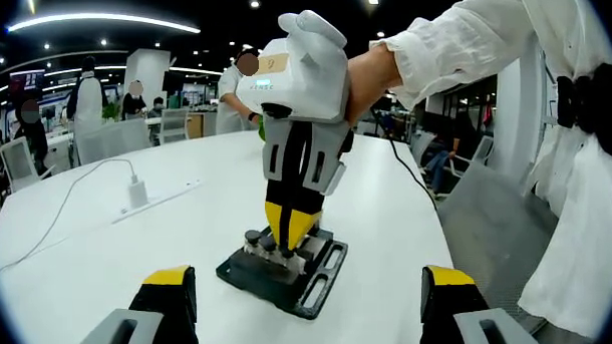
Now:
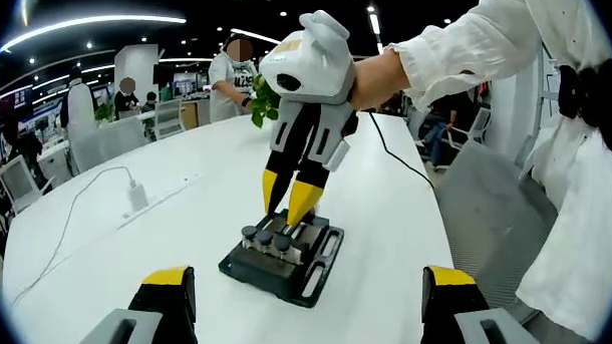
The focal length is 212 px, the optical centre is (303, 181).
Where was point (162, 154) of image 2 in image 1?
[164, 158]
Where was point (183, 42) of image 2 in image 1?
[194, 53]
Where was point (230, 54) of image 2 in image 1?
[240, 68]
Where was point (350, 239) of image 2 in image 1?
[354, 253]
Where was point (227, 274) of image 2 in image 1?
[224, 280]
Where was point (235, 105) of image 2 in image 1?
[241, 120]
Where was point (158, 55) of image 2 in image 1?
[169, 63]
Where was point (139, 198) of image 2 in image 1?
[139, 195]
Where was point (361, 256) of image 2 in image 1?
[364, 270]
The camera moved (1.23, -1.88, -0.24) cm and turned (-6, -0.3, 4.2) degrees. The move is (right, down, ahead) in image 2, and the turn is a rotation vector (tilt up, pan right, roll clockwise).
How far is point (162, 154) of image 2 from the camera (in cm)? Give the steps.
Same point in image 1: (164, 158)
Lens distortion: too large to triangulate
Depth by eye ≈ 74.7 cm
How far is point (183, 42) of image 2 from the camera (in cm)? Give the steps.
Same point in image 1: (194, 53)
Lens distortion: too large to triangulate
Depth by eye ≈ 419.3 cm
